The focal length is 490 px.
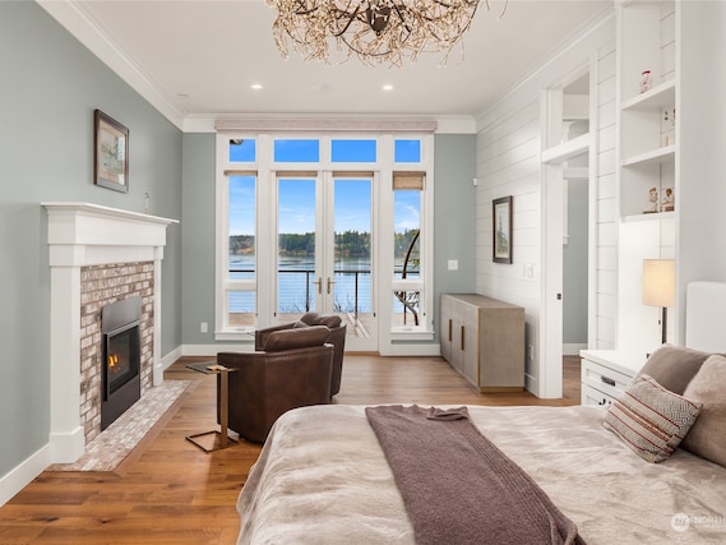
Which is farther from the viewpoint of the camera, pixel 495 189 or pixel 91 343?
pixel 495 189

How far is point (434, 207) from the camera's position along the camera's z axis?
6.35 meters

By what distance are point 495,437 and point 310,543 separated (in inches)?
38.0

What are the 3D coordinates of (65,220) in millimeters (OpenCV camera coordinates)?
(-1821, -321, 2988)

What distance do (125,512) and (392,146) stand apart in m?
5.04

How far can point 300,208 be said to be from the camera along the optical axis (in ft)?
21.0

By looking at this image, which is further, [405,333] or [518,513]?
[405,333]

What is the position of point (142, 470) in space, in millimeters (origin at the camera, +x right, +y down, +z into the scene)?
(-1358, 1216, 3006)

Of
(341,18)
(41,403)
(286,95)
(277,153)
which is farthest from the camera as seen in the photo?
(277,153)

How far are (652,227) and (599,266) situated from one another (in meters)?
0.63

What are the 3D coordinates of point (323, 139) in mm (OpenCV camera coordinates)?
(-510, -1709, 6322)

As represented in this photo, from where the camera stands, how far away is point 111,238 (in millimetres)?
3555

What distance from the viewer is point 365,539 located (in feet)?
3.88

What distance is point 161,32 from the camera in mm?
3806

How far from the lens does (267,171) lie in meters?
6.25

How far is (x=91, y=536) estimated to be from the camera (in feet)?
7.49

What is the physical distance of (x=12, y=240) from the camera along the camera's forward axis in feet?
8.69

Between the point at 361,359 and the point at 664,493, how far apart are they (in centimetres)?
480

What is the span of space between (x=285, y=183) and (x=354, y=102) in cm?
141

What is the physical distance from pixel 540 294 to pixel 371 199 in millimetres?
2691

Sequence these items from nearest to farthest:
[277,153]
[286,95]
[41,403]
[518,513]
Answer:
[518,513] → [41,403] → [286,95] → [277,153]

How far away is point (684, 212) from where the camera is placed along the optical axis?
2.53 metres

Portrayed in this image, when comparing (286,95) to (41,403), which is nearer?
(41,403)
